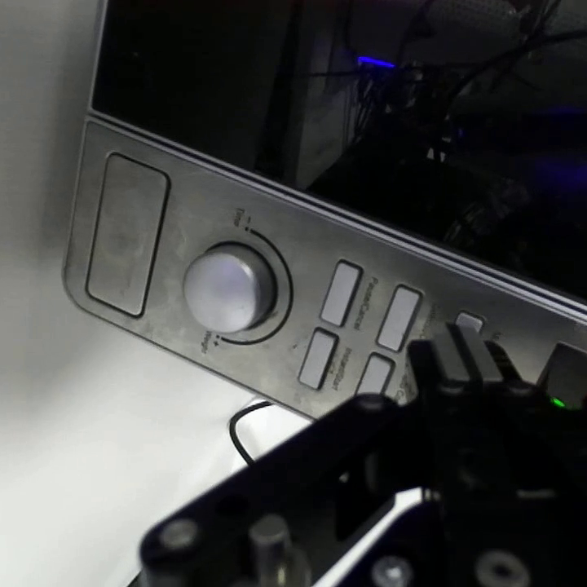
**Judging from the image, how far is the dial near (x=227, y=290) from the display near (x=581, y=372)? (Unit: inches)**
4.7 in

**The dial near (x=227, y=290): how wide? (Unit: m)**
0.033 m

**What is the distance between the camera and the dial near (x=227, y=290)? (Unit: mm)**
208 mm

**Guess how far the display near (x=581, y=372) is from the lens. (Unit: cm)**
18.7 cm

